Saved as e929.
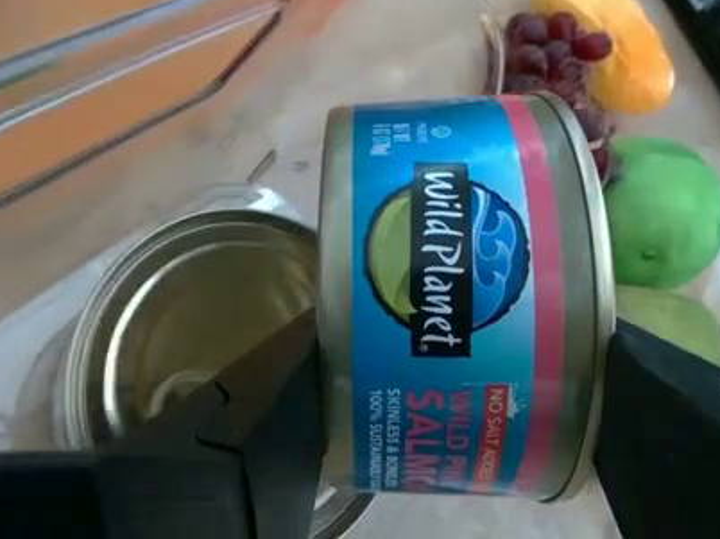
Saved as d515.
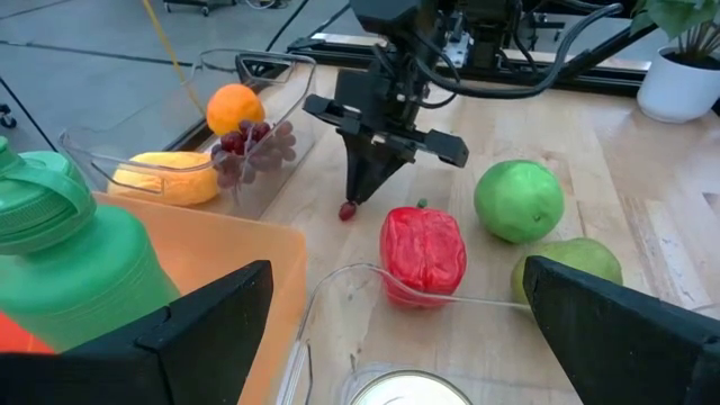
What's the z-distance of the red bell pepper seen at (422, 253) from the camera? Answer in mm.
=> 280 mm
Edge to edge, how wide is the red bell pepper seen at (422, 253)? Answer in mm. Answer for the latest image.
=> 69 mm
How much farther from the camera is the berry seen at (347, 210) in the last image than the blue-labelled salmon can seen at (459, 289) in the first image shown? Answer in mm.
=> 305 mm
